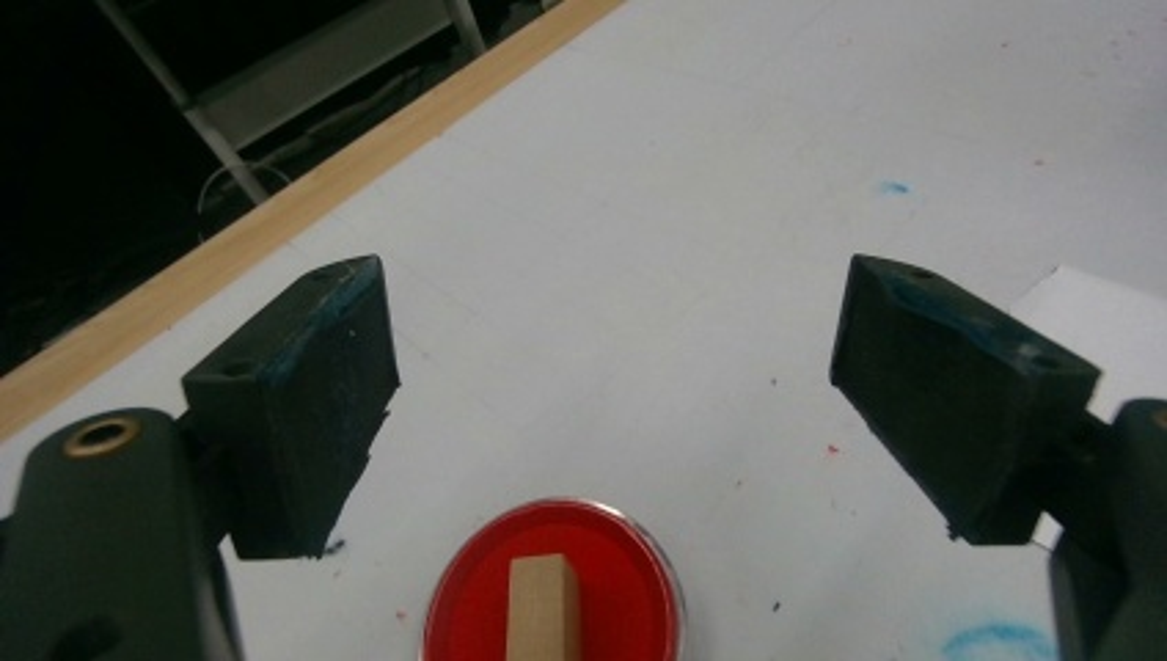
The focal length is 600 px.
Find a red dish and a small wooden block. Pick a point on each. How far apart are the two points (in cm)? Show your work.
Red dish: at (628, 593), depth ~ 17.6 cm
Small wooden block: at (546, 588), depth ~ 15.6 cm
Offset in the image plane ~ 2.5 cm
Depth offset = 17.6 - 15.6 = 2.0 cm
Total distance = sqrt(offset in the image plane**2 + depth offset**2) = sqrt(2.5**2 + 2.0**2) = 3.2 cm
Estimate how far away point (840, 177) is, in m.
0.28
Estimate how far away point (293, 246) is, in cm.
35.6
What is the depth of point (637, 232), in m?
0.29
